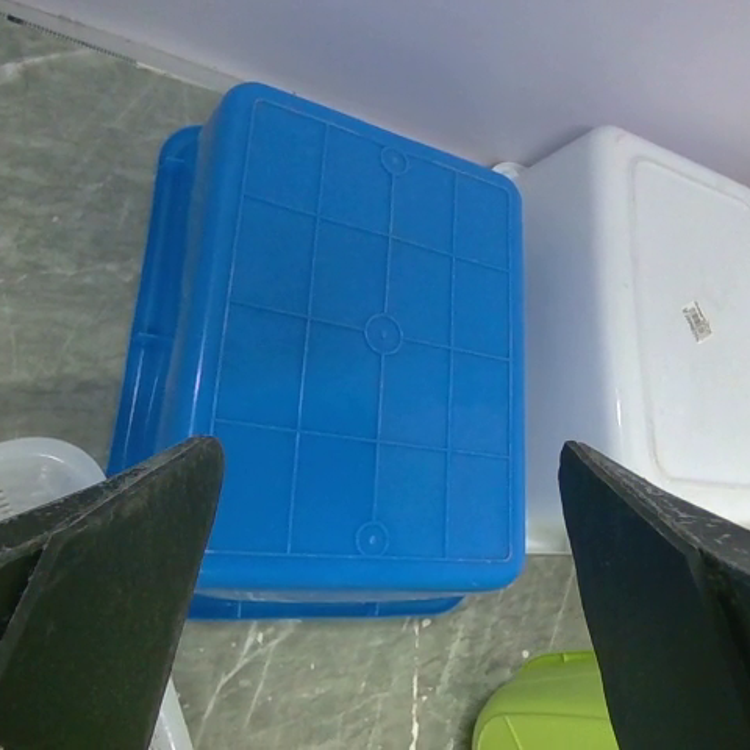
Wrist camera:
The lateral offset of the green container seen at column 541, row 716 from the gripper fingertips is 3.9 inches right.
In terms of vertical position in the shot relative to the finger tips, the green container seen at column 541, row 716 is further down.
